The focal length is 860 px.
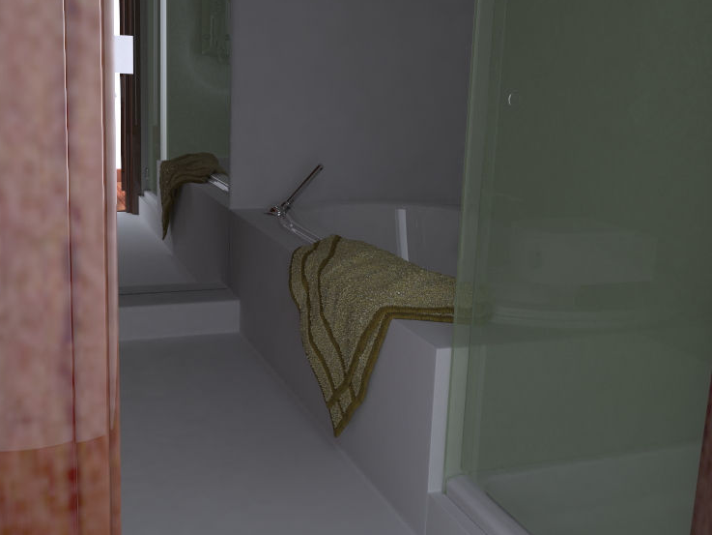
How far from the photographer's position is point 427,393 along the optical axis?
6.06ft

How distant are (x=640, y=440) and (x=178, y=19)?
2411 mm

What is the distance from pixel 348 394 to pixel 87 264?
1659 millimetres

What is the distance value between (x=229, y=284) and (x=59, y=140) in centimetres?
291

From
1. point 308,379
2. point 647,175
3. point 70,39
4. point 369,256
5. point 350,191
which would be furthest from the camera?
point 350,191

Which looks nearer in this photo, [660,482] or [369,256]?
[660,482]

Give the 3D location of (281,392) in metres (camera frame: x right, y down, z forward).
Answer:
(-0.24, 0.40, 2.73)

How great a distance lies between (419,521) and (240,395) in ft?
3.09

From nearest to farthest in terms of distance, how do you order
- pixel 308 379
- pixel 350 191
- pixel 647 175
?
pixel 647 175
pixel 308 379
pixel 350 191

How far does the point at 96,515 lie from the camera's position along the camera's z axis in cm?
62

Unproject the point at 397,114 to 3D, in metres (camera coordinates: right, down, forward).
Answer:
(0.17, -0.64, 3.57)

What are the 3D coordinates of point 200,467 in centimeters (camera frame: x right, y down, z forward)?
(-40, 51, 221)

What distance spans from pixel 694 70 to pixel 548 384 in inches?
24.0

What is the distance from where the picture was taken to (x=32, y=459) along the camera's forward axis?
0.59 metres

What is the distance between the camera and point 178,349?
3084mm

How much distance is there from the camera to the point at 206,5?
3.15 metres

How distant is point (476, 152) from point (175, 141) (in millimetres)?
1796

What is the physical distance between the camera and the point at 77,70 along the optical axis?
1.78 feet

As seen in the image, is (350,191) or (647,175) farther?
(350,191)

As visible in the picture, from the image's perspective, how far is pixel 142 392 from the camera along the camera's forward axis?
8.79ft

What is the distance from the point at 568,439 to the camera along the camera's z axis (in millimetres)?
1492

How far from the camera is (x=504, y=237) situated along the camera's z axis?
1.65 meters

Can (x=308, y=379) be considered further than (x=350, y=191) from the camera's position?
No
